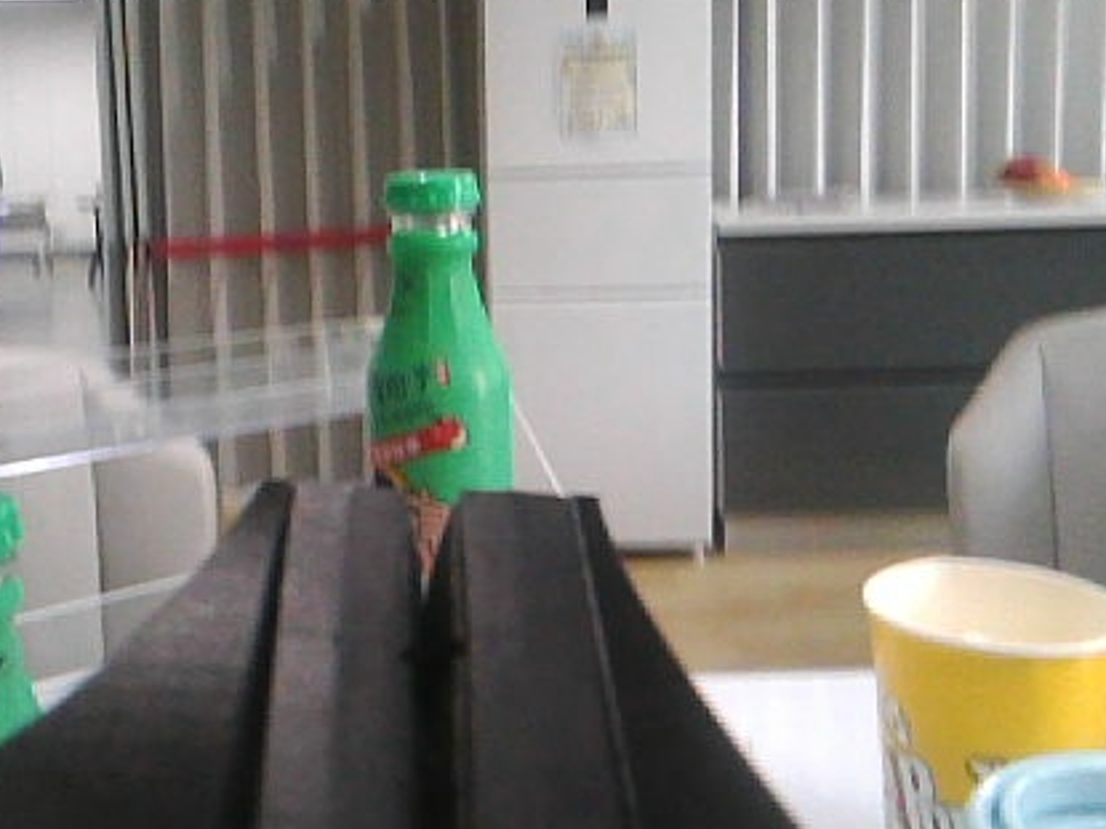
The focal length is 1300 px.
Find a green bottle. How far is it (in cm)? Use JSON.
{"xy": [438, 369], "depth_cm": 56.2}
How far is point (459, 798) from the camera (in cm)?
7.5
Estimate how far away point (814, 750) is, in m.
0.861
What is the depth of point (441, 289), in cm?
57.1
